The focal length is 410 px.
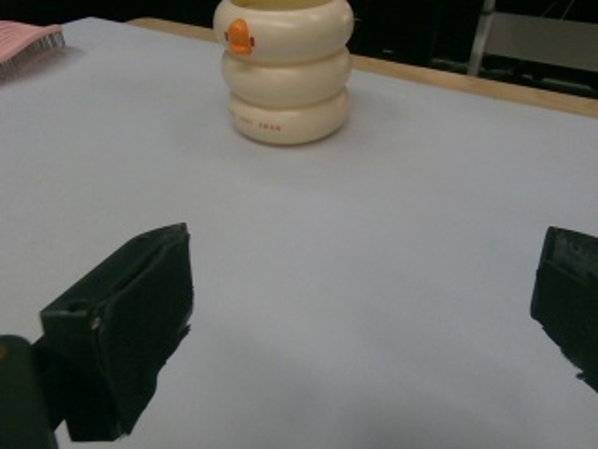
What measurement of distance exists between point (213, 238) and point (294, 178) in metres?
0.077

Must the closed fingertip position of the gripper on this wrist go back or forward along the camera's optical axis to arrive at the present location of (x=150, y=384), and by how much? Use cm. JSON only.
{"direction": "back", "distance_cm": 3.8}

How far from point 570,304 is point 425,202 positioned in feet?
0.644

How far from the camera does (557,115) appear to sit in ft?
1.149

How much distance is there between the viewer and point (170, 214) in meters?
0.268

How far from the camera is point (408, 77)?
1.550 ft

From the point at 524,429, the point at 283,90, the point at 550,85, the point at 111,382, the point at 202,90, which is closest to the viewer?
the point at 111,382

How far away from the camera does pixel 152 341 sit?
0.074 meters

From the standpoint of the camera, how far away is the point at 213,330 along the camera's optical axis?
200 mm

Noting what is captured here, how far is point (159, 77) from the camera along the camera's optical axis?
1.461 feet

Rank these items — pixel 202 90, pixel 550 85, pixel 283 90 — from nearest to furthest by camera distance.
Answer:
pixel 283 90, pixel 202 90, pixel 550 85

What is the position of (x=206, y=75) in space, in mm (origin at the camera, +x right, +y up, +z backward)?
(-100, 161, -445)

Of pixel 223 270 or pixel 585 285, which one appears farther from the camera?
pixel 223 270

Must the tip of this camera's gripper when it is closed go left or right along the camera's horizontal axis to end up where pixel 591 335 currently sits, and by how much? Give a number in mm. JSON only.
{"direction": "right", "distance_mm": 38}

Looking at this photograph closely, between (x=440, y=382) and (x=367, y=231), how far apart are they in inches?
3.95

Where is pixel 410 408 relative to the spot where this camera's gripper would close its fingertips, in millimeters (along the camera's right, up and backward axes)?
(31, -70, -54)

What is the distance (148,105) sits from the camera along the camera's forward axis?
1.288ft

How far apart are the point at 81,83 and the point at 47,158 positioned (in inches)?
6.00

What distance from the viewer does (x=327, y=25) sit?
0.274m

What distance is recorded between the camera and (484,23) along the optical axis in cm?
148.0

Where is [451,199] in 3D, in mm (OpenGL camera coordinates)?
(102, 17, -268)

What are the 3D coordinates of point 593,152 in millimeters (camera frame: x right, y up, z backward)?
(229, 56, -302)

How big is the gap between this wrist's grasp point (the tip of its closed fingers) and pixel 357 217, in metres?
0.148

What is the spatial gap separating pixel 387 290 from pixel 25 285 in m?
0.196

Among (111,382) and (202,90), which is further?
(202,90)

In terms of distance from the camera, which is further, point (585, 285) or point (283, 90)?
point (283, 90)

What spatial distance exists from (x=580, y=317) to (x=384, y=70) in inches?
18.49
